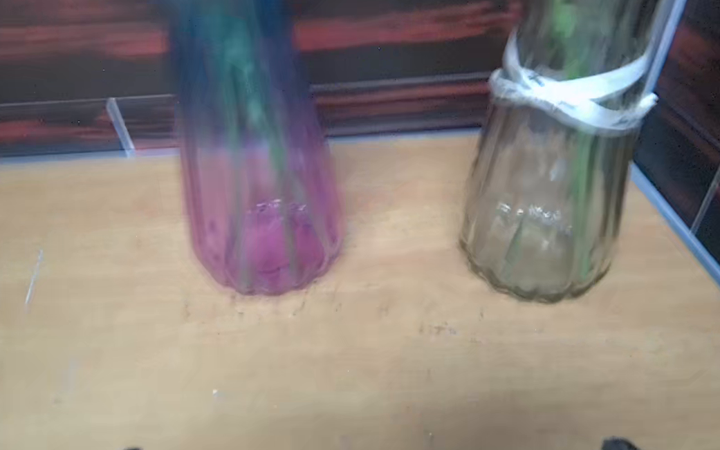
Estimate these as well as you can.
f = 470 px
Q: distance from camera to the spot at (x=101, y=13)?
(a) 84 mm
(b) 182 mm
(c) 394 mm
A: c
Q: Identify the one closer to the camera: the spot at (x=411, y=89) or the spot at (x=521, y=415).
(a) the spot at (x=521, y=415)
(b) the spot at (x=411, y=89)
A: a
Q: Depth of the spot at (x=293, y=197) from the viewer?
(a) 611 mm
(b) 1332 mm
(c) 280 mm
(d) 128 mm
A: c
Q: Does the camera see the spot at (x=349, y=415) at a greater distance than the spot at (x=473, y=72)?
(a) No
(b) Yes
A: a
Q: At what distance from the camera does the spot at (x=143, y=356) appear?
(a) 132 mm
(b) 285 mm
A: b
Q: Distance between the spot at (x=143, y=356) and the spot at (x=293, y=197) please
(a) 90 mm
(b) 45 mm
(c) 63 mm
(d) 128 mm
A: d
